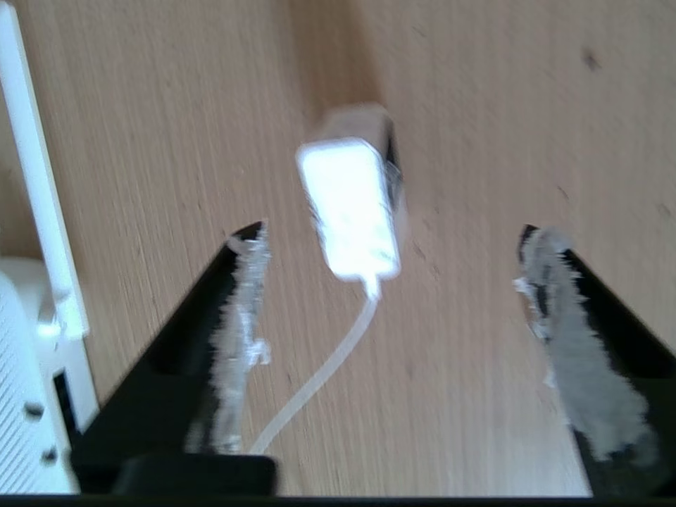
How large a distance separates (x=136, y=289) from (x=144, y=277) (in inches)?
0.41

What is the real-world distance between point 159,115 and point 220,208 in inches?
2.11

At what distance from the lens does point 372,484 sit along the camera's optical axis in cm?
27.5

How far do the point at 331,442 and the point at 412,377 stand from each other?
71 millimetres

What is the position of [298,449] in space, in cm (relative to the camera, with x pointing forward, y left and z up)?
(27.3, 2.3, -11.7)

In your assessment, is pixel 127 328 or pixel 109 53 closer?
pixel 109 53

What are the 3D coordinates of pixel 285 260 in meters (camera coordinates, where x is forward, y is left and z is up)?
(0.234, 0.026, -0.004)

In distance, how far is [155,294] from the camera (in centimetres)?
26.6

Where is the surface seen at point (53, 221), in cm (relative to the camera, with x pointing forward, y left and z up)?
(25.2, 15.3, 1.7)

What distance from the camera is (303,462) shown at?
0.274 metres

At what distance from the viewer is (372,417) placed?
255mm

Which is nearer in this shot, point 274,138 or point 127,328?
point 274,138

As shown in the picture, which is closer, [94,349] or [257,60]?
[257,60]

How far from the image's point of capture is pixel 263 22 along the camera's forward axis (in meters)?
0.204

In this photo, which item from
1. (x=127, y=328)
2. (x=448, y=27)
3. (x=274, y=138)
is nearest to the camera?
(x=448, y=27)

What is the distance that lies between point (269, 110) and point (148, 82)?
0.205 feet

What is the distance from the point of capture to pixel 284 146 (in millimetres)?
225

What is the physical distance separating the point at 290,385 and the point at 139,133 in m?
0.157

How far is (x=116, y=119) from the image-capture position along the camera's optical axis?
0.775ft

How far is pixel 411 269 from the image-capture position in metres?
0.228

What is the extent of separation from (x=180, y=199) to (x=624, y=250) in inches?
8.34

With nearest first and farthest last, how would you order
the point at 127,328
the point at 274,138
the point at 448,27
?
the point at 448,27 → the point at 274,138 → the point at 127,328

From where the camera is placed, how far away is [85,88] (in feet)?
0.785
